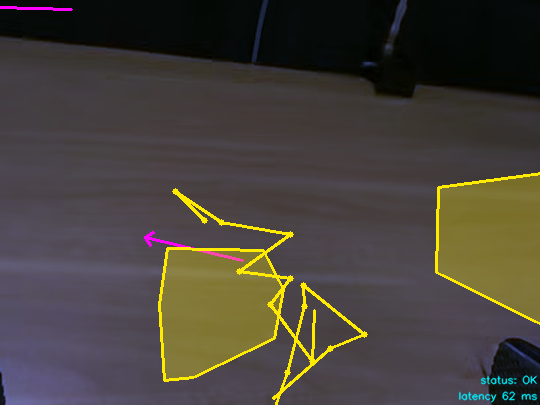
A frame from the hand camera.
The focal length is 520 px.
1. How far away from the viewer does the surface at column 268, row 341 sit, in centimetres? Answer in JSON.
{"estimate_cm": 28.4}
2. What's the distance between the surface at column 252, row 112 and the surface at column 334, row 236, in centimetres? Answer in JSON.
{"estimate_cm": 18.4}
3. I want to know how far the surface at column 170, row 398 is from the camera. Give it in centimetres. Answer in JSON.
{"estimate_cm": 24.3}
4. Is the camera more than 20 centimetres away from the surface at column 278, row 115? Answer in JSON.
{"estimate": true}
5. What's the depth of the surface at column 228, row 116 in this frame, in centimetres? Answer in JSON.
{"estimate_cm": 48.6}
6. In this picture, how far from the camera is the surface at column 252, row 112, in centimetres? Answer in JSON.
{"estimate_cm": 50.3}
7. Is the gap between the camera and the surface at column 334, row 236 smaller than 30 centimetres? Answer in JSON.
{"estimate": false}
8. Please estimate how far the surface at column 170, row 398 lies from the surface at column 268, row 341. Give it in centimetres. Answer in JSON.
{"estimate_cm": 6.4}
